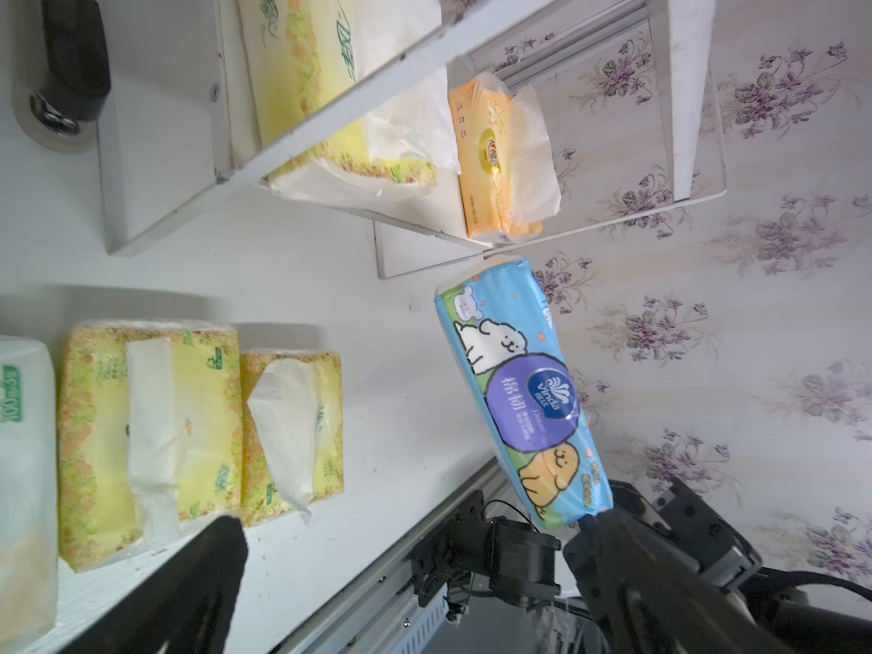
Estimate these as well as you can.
- Does the soft yellow plastic tissue pack at pixel (x=100, y=527) have to move left or right to be centred horizontally in the picture?
- Right
- Measured against the blue pack at pixel (x=492, y=307), does the soft yellow plastic tissue pack at pixel (x=100, y=527) sit left or right in the frame?
- Left
- Moving the blue pack at pixel (x=492, y=307) toward the soft yellow plastic tissue pack at pixel (x=100, y=527): up or down, as seen in the picture?
- Down
- Would the fingertips stop short of being level with the blue pack at pixel (x=492, y=307) if the gripper moved 8 inches the way it points? (Y/N)
- N
